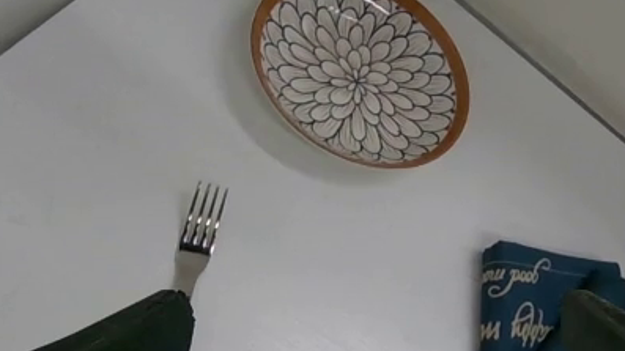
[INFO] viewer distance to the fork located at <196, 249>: 44.8 centimetres
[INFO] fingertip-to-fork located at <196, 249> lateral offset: Left: 14.1 centimetres
